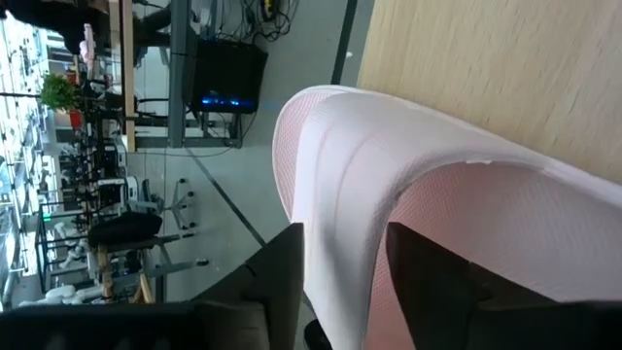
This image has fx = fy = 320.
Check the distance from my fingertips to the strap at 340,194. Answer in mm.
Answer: About 13 mm
